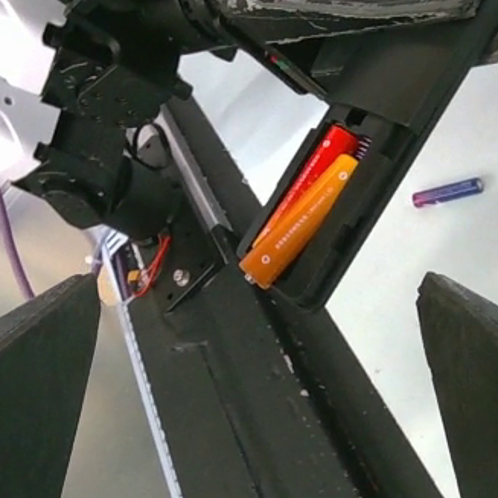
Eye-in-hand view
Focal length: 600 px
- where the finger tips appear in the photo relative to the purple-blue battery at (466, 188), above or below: below
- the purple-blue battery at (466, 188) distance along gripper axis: 16.3 centimeters
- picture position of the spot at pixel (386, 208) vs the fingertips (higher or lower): higher
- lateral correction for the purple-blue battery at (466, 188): right
